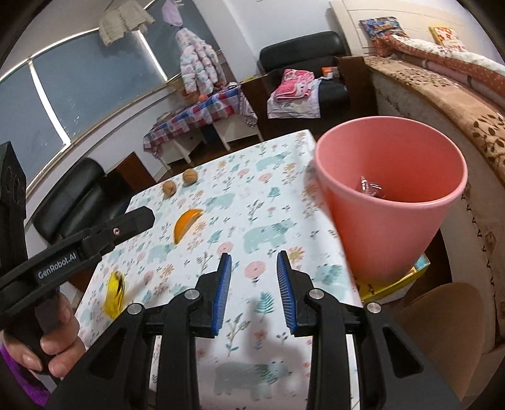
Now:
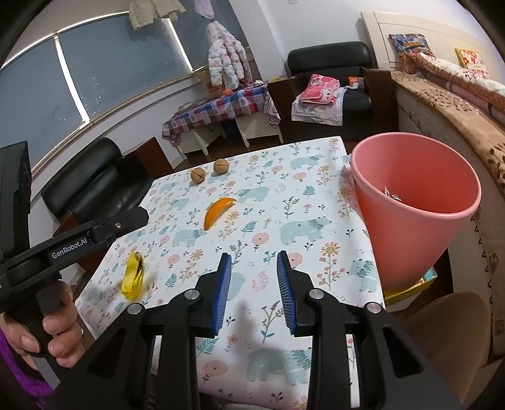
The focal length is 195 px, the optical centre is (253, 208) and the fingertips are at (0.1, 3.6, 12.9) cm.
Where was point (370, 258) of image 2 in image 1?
[337, 261]
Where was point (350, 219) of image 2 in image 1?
[315, 219]
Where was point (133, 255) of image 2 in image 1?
[113, 275]
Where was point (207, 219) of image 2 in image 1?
[175, 233]
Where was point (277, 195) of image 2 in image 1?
[242, 200]
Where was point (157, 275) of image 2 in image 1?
[135, 292]
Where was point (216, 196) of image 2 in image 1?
[185, 208]
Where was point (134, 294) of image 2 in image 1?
[116, 313]
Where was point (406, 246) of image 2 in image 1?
[384, 241]
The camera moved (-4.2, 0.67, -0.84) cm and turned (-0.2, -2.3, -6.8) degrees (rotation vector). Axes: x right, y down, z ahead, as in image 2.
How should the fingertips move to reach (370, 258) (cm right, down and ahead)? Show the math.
Match in image 1: (337, 261)
Lens distortion: too large to triangulate
Depth by eye ≈ 16.9 cm
Right of the camera ≈ 12.0 cm
Down from the camera ≈ 5.1 cm
Offset = (right, down, depth) − fingertips = (12.0, 5.1, 16.9) − (0.1, 3.6, 12.9) = (11.9, 1.5, 4.0) cm
Between the fingers? no
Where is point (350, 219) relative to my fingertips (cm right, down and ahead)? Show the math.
Match in image 1: (315, 219)
Lens distortion: too large to triangulate
Depth by eye ≈ 21.5 cm
Right of the camera ≈ 11.7 cm
Down from the camera ≈ 1.4 cm
Offset = (right, down, depth) − fingertips = (11.7, 1.4, 21.5) − (0.1, 3.6, 12.9) = (11.6, -2.2, 8.6) cm
Between the fingers? no
